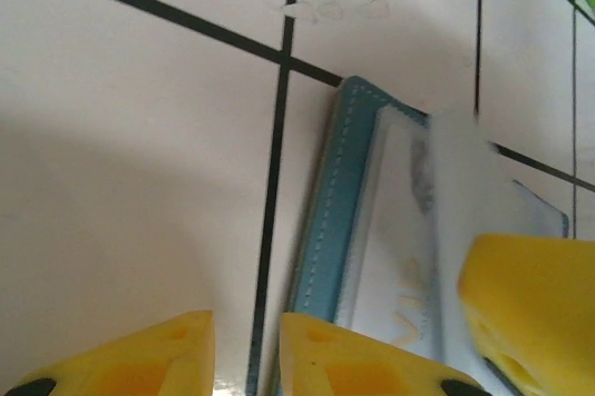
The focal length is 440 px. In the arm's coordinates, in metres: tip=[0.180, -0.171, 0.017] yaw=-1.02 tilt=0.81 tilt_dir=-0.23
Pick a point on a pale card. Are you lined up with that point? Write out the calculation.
Pale card: pixel (399, 238)
Going straight down, the gripper lands at: (217, 322)
Gap right in the image ~ 0.060 m
Gap up in the image ~ 0.017 m
Image right, in the arm's axes = (cos(yaw), sin(yaw)) = (cos(-1.02), sin(-1.02)) = (0.523, -0.852)
Image up, in the arm's axes = (-sin(yaw), cos(yaw)) = (0.852, 0.523)
Move = gap right * image right + gap up * image up = 0.060 * (0.523, -0.852) + 0.017 * (0.852, 0.523) = (0.046, -0.042) m
New position = tip + move = (0.180, -0.171) + (0.046, -0.042) = (0.226, -0.213) m
Distance to move = sqrt(0.046**2 + (-0.042)**2) = 0.062 m
Lined up (within 0.02 m)? 0.062 >= 0.02, so no
